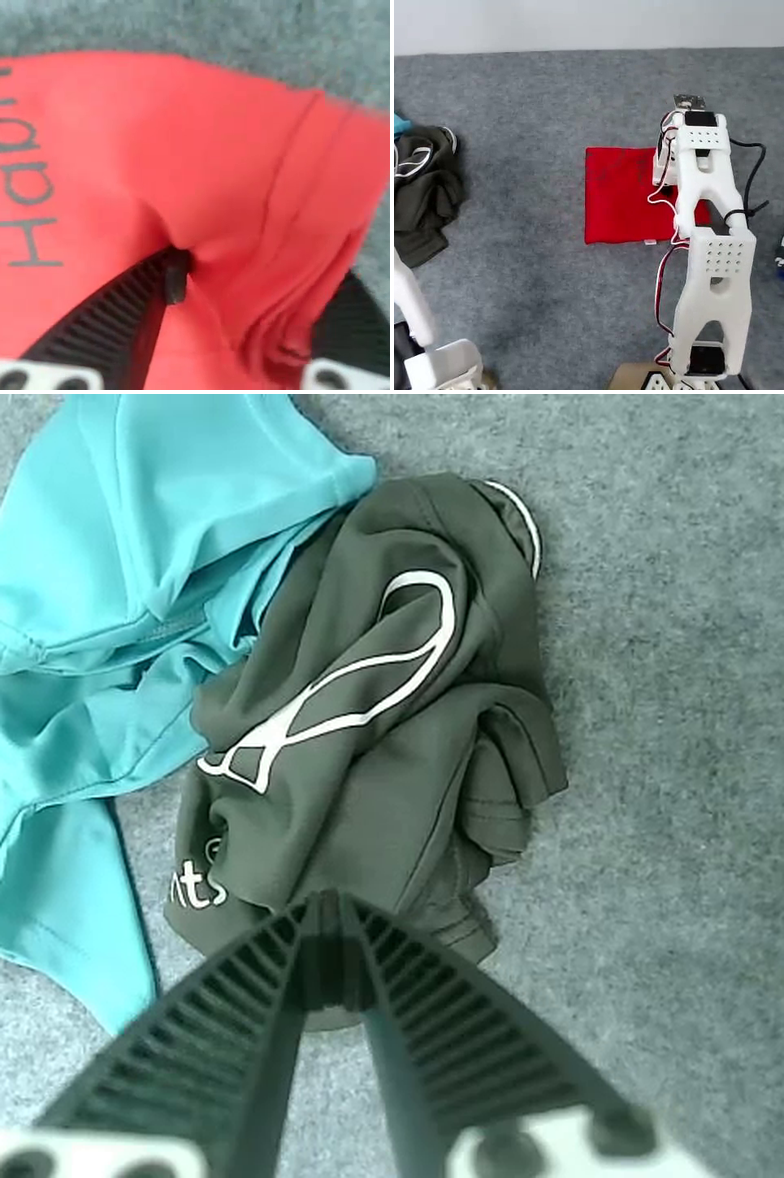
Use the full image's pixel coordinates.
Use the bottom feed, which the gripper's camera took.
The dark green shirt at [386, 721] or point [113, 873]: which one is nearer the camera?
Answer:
The dark green shirt at [386, 721].
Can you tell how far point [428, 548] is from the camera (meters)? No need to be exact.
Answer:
0.23 meters.
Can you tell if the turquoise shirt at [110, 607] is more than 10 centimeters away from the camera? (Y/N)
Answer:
Y.
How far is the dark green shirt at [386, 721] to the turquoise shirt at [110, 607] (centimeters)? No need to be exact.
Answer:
10 centimeters.
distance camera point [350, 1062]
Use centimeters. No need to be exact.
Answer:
26 centimeters.
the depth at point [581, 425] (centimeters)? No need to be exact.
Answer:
25 centimeters.
